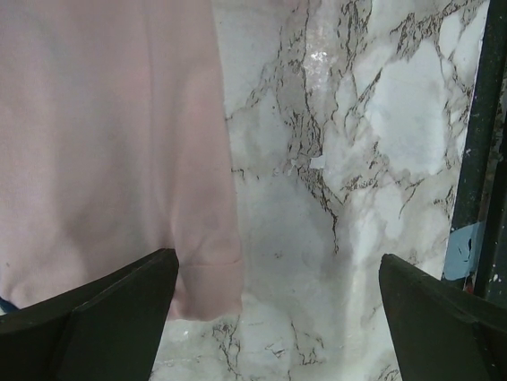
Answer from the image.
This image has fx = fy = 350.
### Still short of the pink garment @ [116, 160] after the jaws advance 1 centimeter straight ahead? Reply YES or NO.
YES

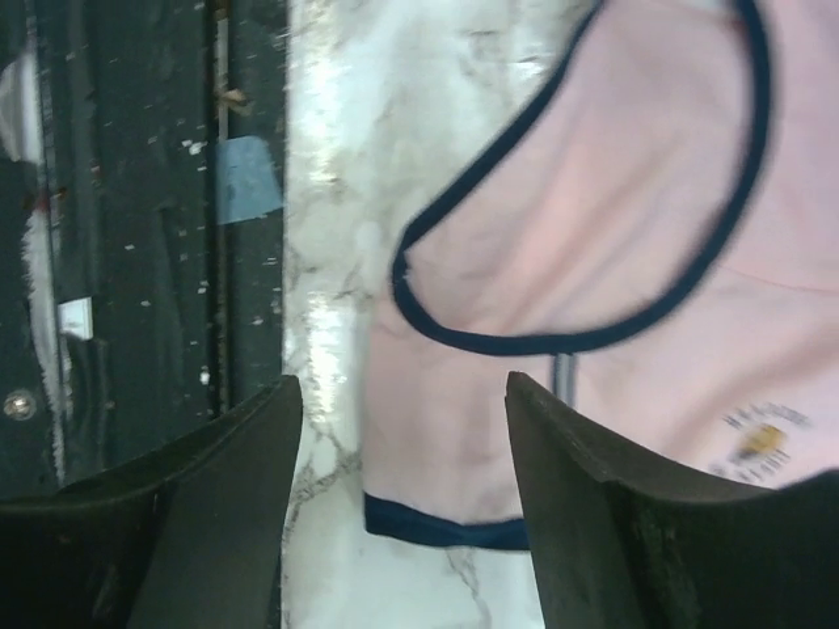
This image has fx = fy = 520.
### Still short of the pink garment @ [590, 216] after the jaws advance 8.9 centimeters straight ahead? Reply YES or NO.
NO

